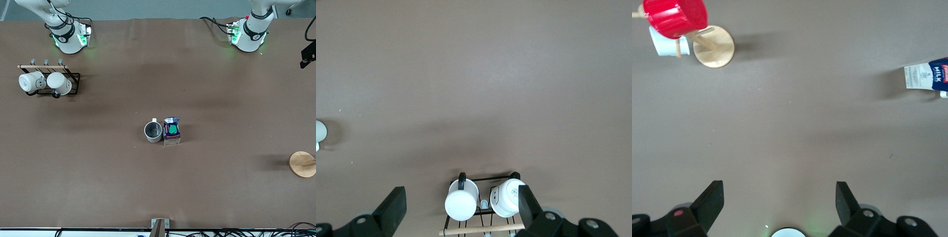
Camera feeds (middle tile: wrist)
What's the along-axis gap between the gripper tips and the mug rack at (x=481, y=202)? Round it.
34 cm

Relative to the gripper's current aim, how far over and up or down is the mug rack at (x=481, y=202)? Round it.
right 3 cm and down 21 cm

